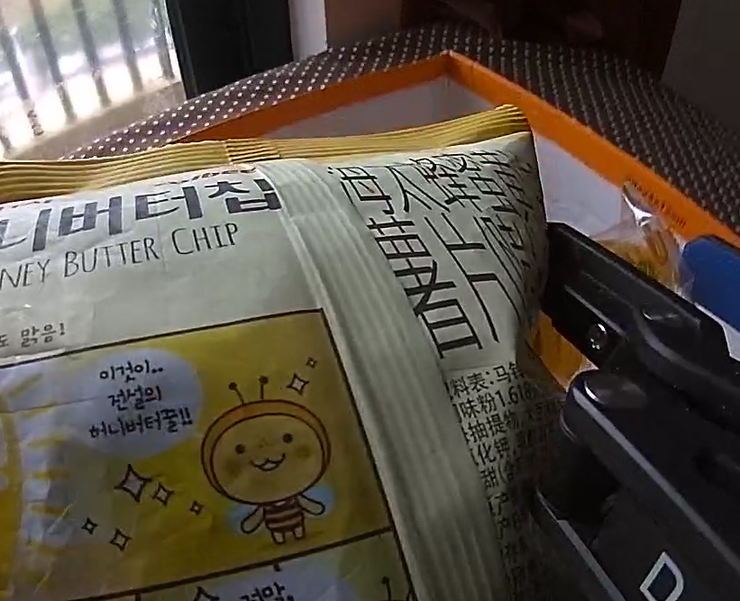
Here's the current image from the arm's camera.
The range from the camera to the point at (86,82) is 526 millimeters.
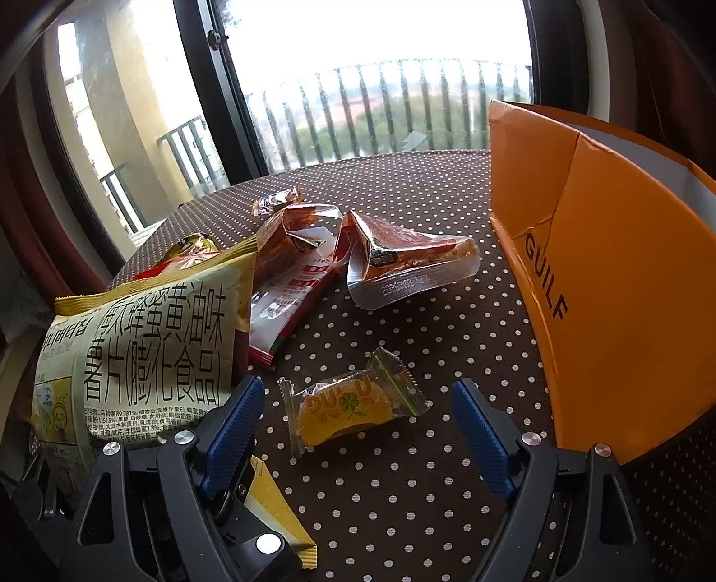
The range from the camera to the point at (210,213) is 378 millimeters.
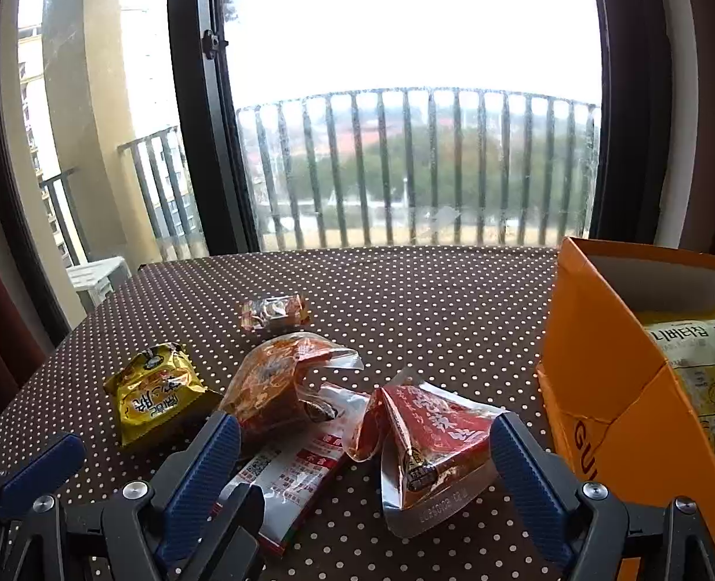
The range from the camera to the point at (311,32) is 481 millimeters.
